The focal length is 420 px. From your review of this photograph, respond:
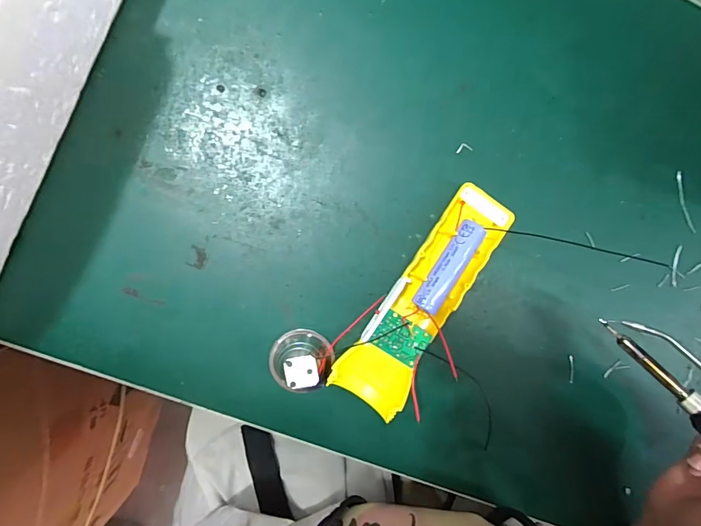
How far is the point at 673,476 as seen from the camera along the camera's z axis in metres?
0.26

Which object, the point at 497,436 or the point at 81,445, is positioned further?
the point at 81,445

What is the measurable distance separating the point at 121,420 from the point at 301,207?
59.3 centimetres

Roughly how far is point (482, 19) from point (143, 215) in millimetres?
266

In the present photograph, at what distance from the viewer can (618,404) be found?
0.30 meters

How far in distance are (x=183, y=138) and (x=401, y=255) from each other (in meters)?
0.17

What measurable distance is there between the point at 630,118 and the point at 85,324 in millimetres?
404

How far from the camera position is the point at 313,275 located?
0.29m

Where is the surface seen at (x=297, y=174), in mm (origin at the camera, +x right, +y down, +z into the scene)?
(-35, -61, 290)

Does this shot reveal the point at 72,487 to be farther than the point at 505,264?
Yes

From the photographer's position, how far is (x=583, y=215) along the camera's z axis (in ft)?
0.95

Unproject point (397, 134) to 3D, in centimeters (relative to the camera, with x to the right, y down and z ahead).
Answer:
(3.3, -8.9, 28.8)

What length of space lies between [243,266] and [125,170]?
0.317 feet

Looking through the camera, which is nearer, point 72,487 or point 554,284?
point 554,284

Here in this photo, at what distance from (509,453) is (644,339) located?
0.13 meters

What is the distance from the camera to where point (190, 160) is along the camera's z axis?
28.7 cm

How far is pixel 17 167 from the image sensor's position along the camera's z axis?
259mm

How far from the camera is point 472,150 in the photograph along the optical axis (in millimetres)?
288

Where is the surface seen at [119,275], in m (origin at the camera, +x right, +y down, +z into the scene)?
(-0.152, 0.008, 0.293)

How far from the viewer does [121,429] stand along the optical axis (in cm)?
70.9

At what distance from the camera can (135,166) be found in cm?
28.8
